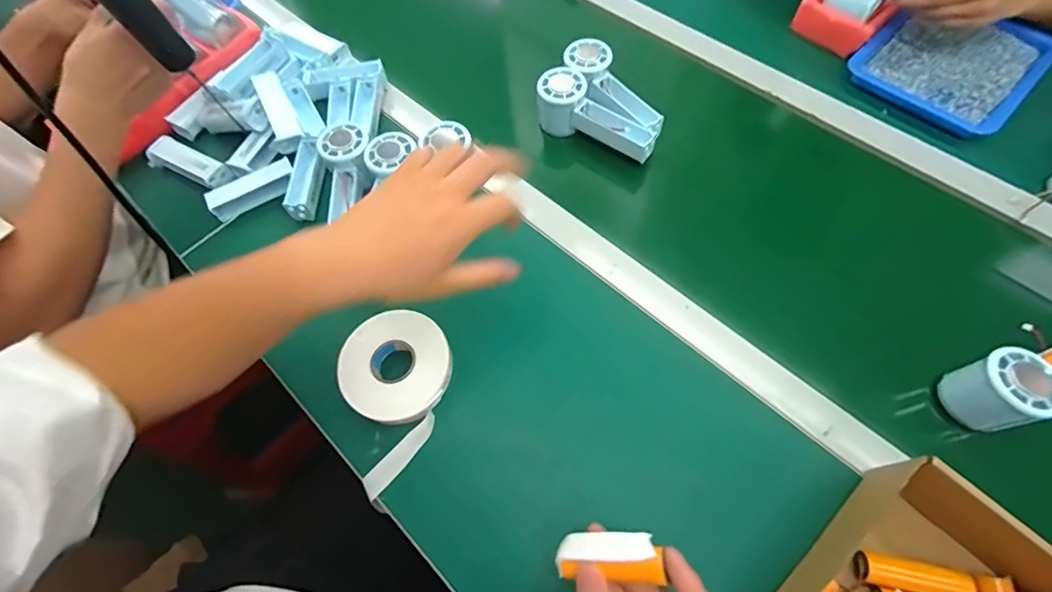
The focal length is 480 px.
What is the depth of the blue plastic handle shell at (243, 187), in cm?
56.2
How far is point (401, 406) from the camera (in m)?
0.431
